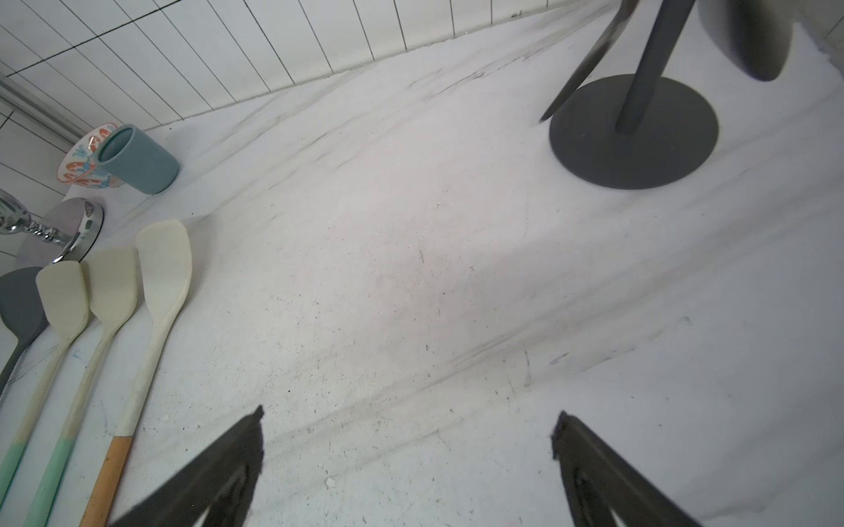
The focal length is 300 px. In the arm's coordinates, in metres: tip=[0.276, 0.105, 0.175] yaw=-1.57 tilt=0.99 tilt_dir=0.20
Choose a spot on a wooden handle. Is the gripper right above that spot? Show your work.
Wooden handle: at (98, 507)
Going straight down, the gripper lands at: (469, 435)
Offset right in the picture ≈ -0.346 m
Offset up in the picture ≈ -0.061 m
Picture right, in the arm's axes = (cos(yaw), sin(yaw)) = (cos(-1.57), sin(-1.57)) = (0.001, -1.000)
Picture up, in the arm's axes = (-sin(yaw), cos(yaw)) = (1.000, 0.001)
Move = offset right · picture right + offset up · picture up = -0.346 · (0.001, -1.000) + (-0.061) · (1.000, 0.001) = (-0.061, 0.346) m
Target = tip + move = (0.276, 0.105) + (-0.061, 0.346) = (0.215, 0.451) m
Length of the move = √((-0.061)² + 0.346²) = 0.351 m
Lined up (within 0.02 m)? 0.351 ≥ 0.02, so no
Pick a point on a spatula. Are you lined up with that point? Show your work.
Spatula: at (162, 242)
Going straight down, the gripper lands at: (469, 435)
Offset right in the picture ≈ -0.350 m
Offset up in the picture ≈ 0.189 m
Picture right, in the arm's axes = (cos(yaw), sin(yaw)) = (cos(-1.57), sin(-1.57)) = (0.001, -1.000)
Picture up, in the arm's axes = (-sin(yaw), cos(yaw)) = (1.000, 0.001)
Move = offset right · picture right + offset up · picture up = -0.350 · (0.001, -1.000) + 0.189 · (1.000, 0.001) = (0.189, 0.350) m
Target = tip + move = (0.276, 0.105) + (0.189, 0.350) = (0.465, 0.455) m
Length of the move = √(0.189² + 0.350²) = 0.398 m
Lined up (within 0.02 m)? 0.398 ≥ 0.02, so no
